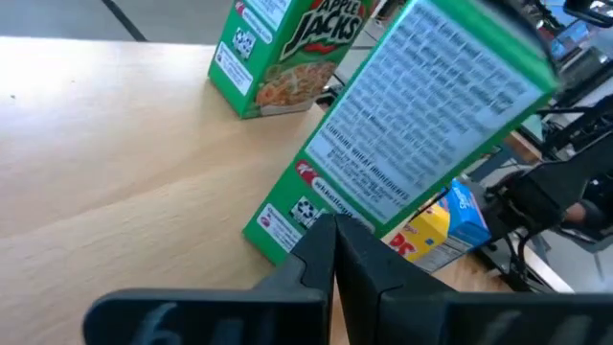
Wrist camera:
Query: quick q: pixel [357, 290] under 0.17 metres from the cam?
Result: Yes
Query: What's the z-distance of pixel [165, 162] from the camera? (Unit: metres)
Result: Pixel [165, 162] sits about 0.148 metres away.
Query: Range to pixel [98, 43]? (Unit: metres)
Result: Estimated at 0.177 metres.
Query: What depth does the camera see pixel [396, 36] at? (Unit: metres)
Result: The camera is 0.087 metres from pixel [396, 36].
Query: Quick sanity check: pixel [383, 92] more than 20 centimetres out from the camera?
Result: No
